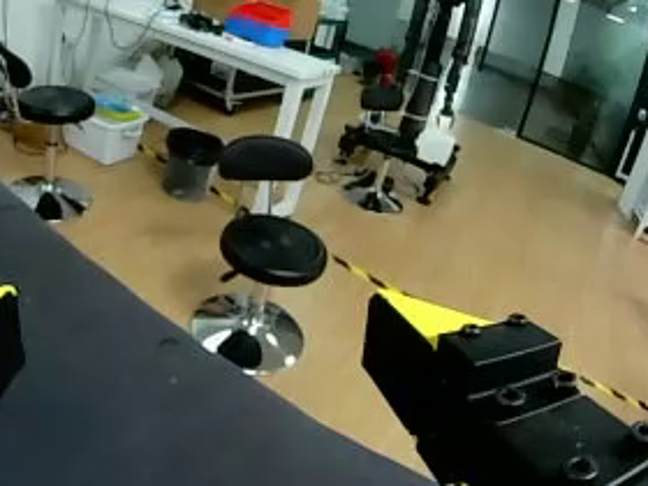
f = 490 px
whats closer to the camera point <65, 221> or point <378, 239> point <65, 221>
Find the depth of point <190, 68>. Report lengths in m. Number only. 3.37
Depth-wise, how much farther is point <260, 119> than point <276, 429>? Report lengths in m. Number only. 3.01
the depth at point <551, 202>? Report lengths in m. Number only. 3.58
